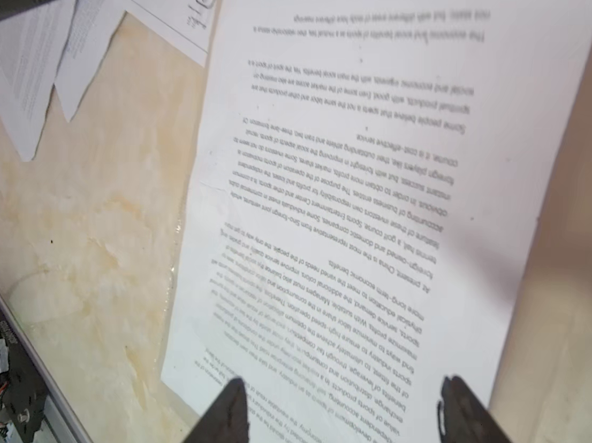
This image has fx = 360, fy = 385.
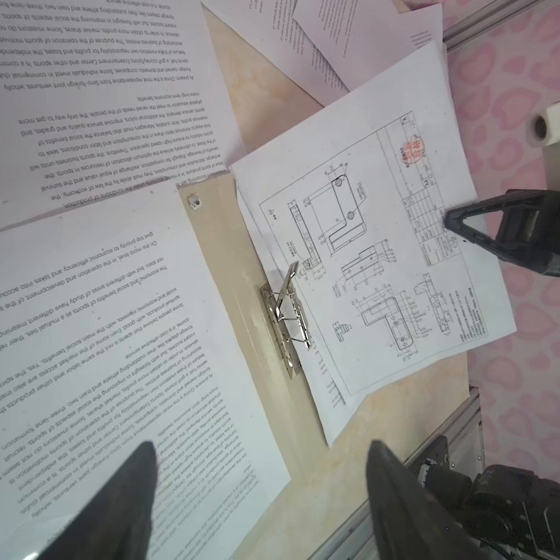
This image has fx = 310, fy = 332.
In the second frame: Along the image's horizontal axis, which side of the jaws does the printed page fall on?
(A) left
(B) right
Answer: A
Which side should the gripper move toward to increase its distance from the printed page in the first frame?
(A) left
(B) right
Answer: A
